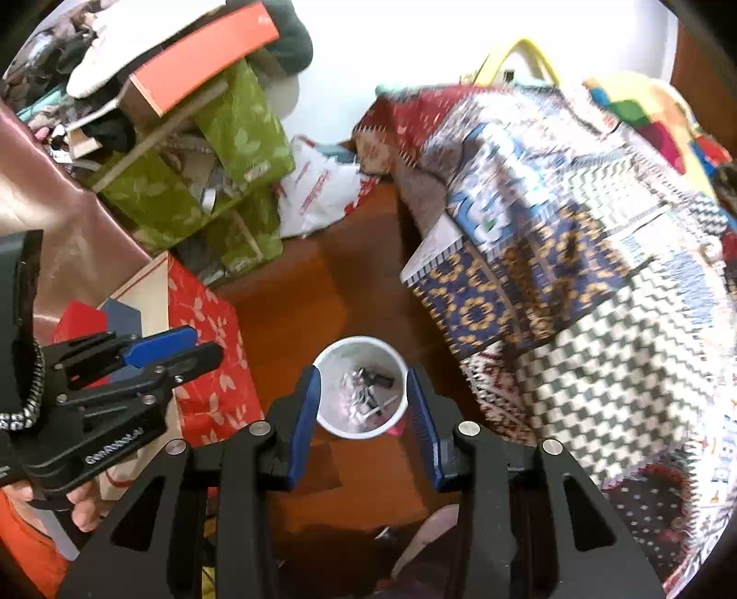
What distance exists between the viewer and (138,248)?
522 millimetres

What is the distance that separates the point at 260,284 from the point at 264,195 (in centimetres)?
27.6

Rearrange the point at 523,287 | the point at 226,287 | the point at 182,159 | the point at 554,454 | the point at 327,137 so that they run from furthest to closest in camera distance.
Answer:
1. the point at 327,137
2. the point at 226,287
3. the point at 182,159
4. the point at 523,287
5. the point at 554,454

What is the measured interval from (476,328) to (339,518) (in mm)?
555

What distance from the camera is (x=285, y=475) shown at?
66 millimetres

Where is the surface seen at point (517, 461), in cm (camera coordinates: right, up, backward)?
(4.7, -4.7, -6.6)

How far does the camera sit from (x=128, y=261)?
525 millimetres

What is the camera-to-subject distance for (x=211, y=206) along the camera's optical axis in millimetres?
554

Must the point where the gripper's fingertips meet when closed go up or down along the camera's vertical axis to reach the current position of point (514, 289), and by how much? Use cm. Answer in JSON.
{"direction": "up", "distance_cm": 5.4}

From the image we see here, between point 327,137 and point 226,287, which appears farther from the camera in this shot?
point 327,137

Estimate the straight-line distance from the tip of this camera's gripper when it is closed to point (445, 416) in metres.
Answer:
0.050

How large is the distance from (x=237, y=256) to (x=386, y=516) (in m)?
0.826

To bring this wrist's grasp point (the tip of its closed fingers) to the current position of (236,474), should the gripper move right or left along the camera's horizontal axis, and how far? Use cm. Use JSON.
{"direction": "left", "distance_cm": 3.4}

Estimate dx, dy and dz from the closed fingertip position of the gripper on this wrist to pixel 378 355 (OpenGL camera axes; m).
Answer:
(0.036, -0.063, -0.423)

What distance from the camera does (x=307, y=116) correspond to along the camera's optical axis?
0.865 metres

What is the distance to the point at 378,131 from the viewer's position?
0.446 meters

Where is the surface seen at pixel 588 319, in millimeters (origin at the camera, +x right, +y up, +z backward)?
(225, -14, -212)

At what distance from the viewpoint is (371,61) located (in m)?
0.724

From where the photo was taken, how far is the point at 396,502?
533mm

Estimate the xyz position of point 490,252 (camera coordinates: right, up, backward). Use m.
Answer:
(0.148, 0.059, -0.296)

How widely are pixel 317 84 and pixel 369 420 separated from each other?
3.449 ft

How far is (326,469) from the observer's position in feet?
1.955

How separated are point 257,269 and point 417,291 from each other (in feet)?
2.217

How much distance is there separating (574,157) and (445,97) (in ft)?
0.647

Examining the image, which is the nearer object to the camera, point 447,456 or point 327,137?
point 447,456

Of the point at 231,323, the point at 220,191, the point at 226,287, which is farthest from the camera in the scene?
the point at 226,287

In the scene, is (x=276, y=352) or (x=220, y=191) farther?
(x=276, y=352)
